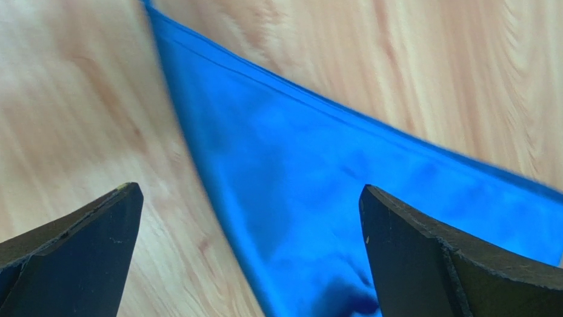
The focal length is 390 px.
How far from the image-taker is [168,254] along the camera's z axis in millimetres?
217

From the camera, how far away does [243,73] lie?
21.0cm

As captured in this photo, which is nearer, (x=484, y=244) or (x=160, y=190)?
(x=484, y=244)

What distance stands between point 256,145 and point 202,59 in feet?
0.18

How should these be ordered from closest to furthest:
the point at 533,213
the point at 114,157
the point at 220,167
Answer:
1. the point at 114,157
2. the point at 220,167
3. the point at 533,213

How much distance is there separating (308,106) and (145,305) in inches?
5.74

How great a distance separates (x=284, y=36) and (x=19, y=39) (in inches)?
5.12

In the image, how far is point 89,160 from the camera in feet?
0.60

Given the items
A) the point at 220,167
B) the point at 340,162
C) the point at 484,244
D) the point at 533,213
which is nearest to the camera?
the point at 484,244

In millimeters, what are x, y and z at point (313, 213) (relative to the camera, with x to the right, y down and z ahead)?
(20, 35, 257)

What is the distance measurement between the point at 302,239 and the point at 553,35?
274 mm

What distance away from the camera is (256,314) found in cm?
25.8

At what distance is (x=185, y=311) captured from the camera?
231 millimetres

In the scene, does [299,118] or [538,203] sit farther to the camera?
[538,203]

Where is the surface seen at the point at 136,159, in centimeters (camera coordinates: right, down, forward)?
(-7.4, 0.0, 19.5)

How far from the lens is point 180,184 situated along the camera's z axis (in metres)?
0.21

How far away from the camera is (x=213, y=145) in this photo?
21.2 cm

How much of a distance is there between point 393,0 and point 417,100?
0.07 meters

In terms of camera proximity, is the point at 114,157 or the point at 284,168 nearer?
the point at 114,157

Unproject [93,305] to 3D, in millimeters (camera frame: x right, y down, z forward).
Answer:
(-50, 39, 102)

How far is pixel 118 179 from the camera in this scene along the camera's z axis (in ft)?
0.63

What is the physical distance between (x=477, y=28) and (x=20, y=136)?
300 millimetres

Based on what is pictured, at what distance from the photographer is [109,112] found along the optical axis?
7.20 inches
